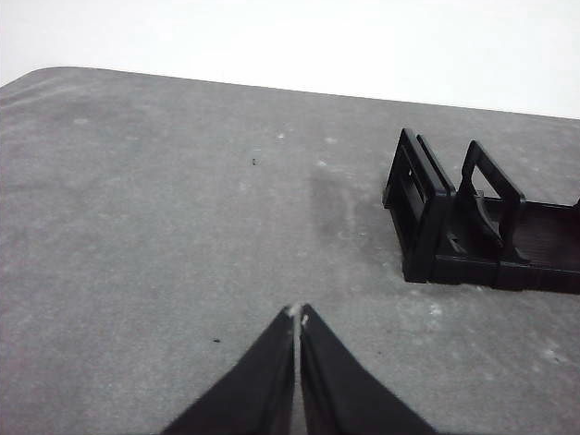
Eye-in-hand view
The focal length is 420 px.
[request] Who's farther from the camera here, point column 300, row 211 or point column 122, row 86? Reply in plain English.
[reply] Point column 122, row 86, by depth.
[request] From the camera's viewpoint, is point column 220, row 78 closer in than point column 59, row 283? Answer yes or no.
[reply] no
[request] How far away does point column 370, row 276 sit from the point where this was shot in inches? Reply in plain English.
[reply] It's roughly 12.6 inches from the lens.
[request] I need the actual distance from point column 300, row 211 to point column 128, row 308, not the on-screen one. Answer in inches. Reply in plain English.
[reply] Approximately 6.9 inches.
